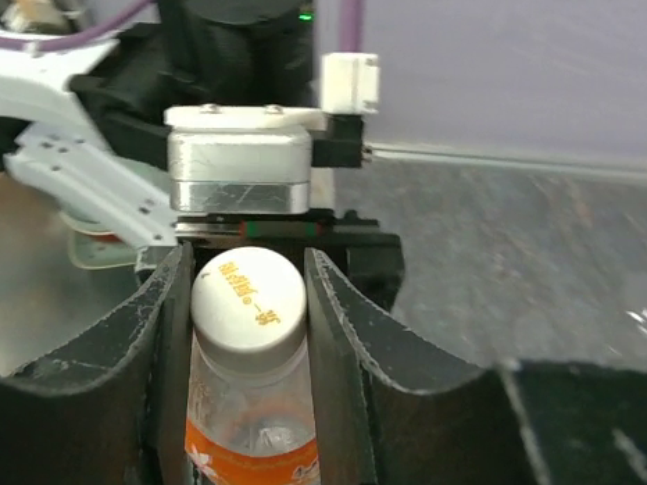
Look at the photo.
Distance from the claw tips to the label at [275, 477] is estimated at 0.068 m.
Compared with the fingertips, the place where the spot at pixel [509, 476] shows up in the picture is lower.
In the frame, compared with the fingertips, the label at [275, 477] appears lower.
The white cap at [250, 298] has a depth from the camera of 0.129 m.
